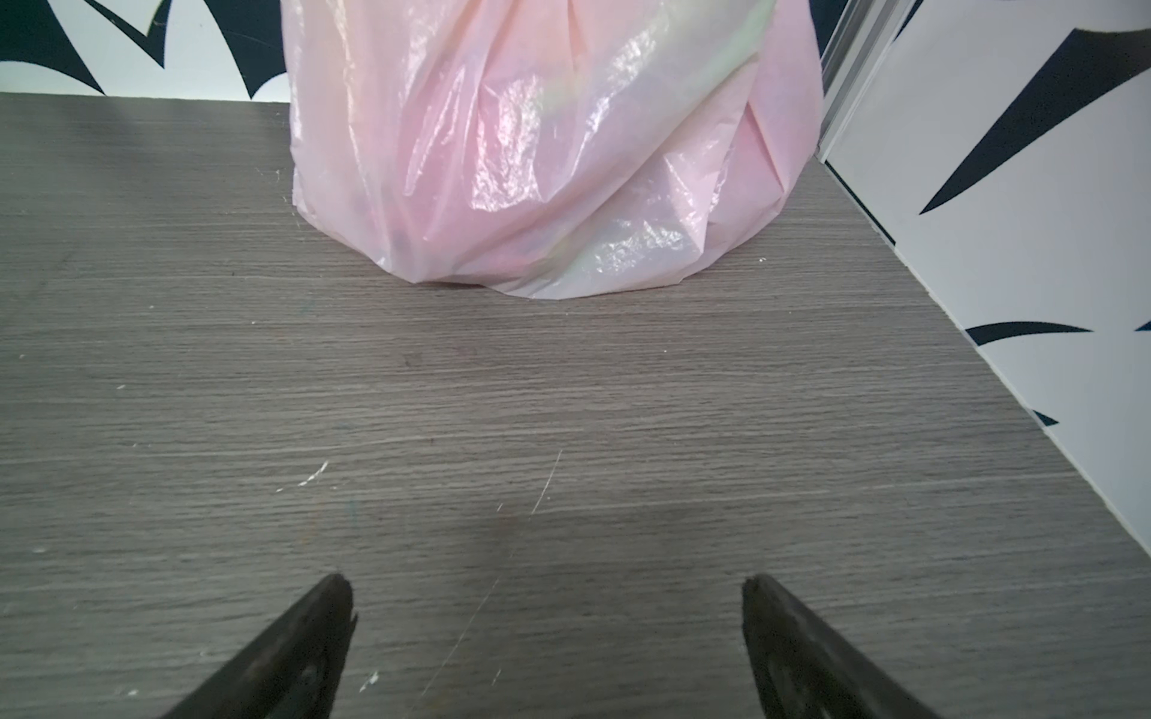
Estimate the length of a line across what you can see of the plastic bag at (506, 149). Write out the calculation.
Real span: about 24.5 cm
Endpoints: (291, 149), (814, 149)
Span in pixels = 814 - 291 = 523 px
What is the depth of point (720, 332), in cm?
21.6
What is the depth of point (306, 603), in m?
0.08
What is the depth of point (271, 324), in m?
0.20
